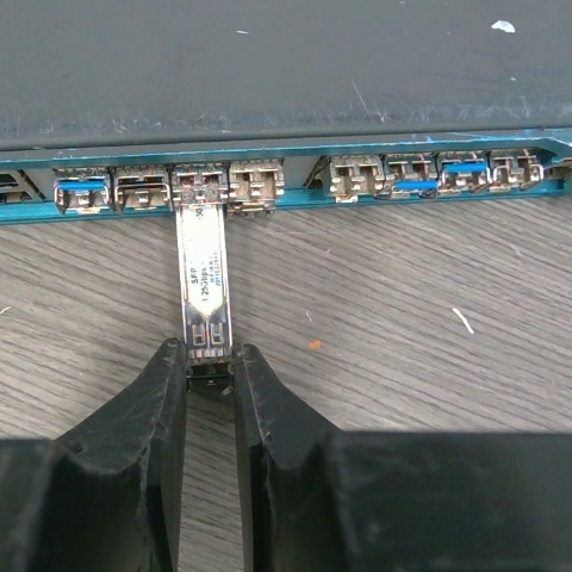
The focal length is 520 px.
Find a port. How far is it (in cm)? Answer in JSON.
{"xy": [141, 181], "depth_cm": 13.6}
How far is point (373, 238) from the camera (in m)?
0.163
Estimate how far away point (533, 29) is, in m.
0.135
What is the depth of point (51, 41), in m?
0.129
